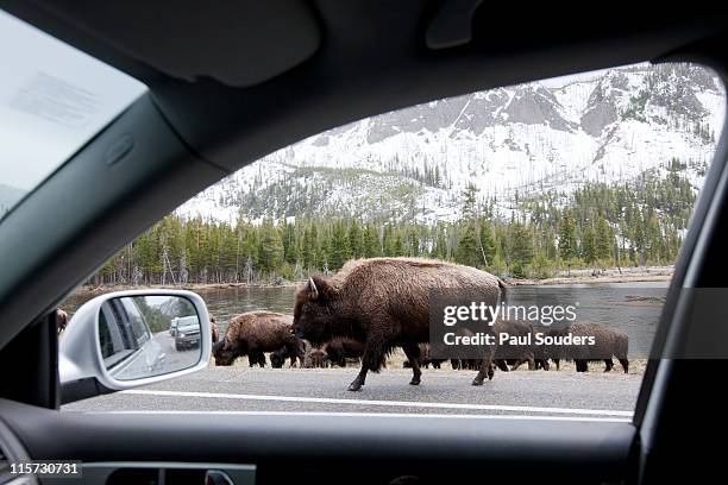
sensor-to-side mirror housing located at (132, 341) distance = 4.9 ft
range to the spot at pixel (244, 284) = 6.1 ft
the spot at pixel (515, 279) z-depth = 6.2 ft
